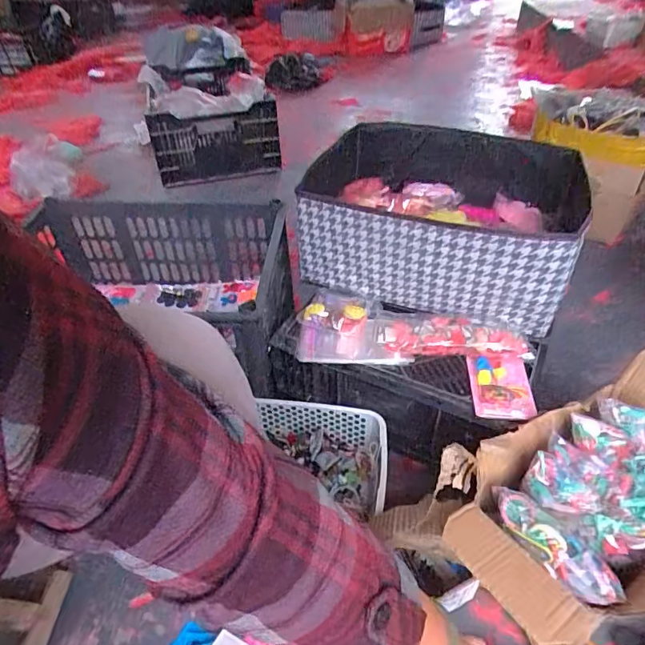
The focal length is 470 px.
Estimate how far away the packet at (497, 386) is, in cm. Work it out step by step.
Opposite edges: (470, 387), (531, 388)
True size ≈ 8.2 cm
Apparent size = √((531 − 470)² + (388 − 387)²) = 61 px
Distance = focal length × true size ÷ apparent size = 470 × 8.2 ÷ 61 = 63.2 cm
